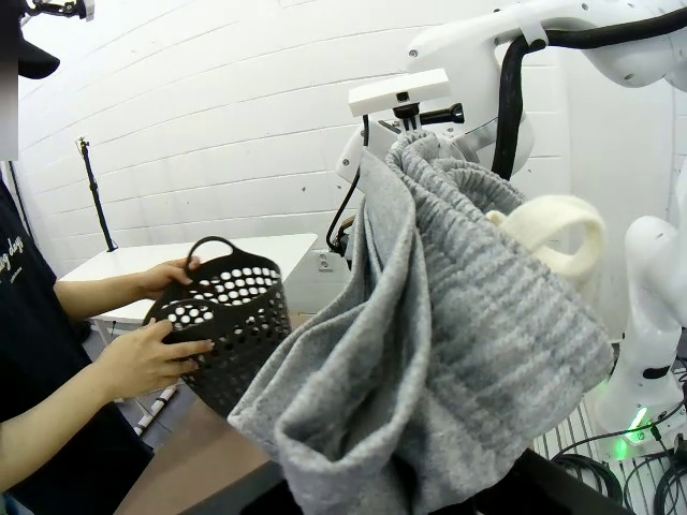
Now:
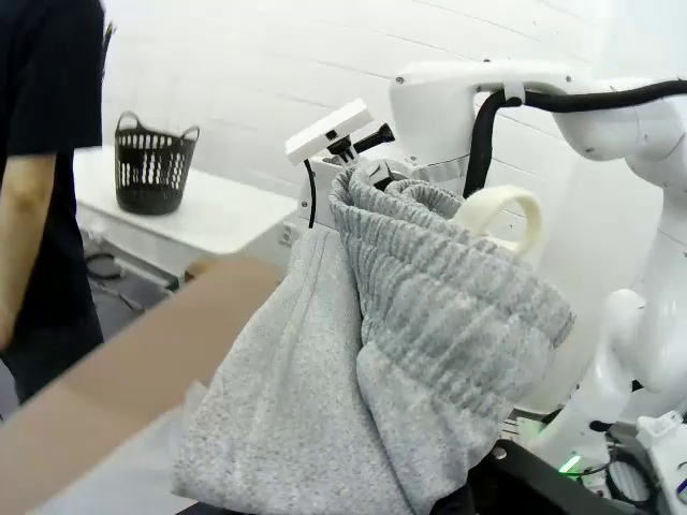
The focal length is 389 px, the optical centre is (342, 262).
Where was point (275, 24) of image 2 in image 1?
[229, 73]
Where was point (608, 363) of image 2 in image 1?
[642, 304]
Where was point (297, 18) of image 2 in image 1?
[247, 59]
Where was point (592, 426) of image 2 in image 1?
[646, 375]
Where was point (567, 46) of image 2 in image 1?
out of view
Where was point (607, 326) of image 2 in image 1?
[632, 266]
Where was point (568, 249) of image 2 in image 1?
[596, 170]
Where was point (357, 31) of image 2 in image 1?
[306, 46]
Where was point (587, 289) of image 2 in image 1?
[630, 201]
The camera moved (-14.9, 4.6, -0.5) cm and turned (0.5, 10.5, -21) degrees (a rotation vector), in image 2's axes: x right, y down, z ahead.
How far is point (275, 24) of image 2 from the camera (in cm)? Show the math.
Match in image 1: (229, 73)
Lens distortion: too large to triangulate
Depth by eye ≈ 154.5 cm
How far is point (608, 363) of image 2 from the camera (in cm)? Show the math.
Match in image 1: (642, 304)
Lens distortion: too large to triangulate
Depth by eye ≈ 58.0 cm
